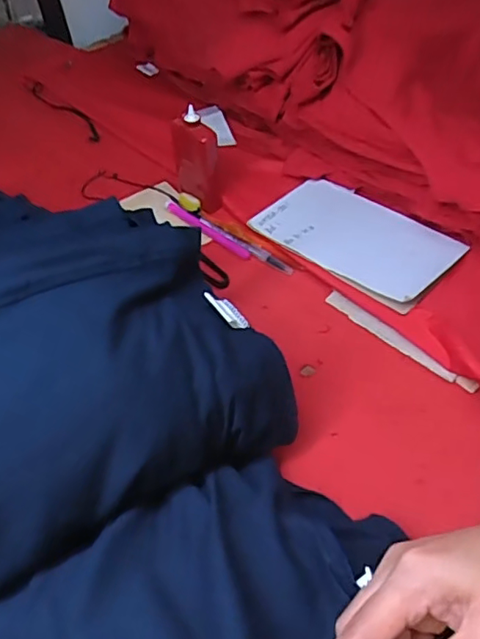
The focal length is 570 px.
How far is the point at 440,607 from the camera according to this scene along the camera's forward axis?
0.271m

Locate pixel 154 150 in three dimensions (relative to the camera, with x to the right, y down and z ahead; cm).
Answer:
(-11.2, -22.1, 73.7)

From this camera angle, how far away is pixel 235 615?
0.332 meters

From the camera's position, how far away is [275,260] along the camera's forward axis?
60.0cm

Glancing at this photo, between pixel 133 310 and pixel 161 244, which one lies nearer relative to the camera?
pixel 133 310

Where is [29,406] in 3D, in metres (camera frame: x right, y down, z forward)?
(-0.125, 0.051, 0.334)

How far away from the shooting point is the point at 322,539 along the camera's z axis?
363 mm

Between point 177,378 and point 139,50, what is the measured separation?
0.713 m

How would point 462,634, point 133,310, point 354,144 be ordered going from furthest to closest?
point 354,144
point 133,310
point 462,634

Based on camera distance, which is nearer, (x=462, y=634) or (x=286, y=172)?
(x=462, y=634)

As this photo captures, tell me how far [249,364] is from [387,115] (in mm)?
376

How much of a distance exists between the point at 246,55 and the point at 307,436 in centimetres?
51.9

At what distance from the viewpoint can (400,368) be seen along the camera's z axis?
50.6 cm

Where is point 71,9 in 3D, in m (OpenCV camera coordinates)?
(-0.310, -0.571, 1.030)

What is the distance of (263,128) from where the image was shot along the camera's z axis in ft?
2.422

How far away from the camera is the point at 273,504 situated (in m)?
0.397

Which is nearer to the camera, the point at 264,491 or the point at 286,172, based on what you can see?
the point at 264,491

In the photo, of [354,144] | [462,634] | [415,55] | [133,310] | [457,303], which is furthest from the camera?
[415,55]

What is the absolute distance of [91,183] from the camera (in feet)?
2.316

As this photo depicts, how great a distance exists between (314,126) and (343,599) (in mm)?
521

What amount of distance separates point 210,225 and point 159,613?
0.411 meters

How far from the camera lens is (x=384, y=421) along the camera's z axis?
47.4 centimetres

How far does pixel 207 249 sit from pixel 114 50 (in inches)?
21.21
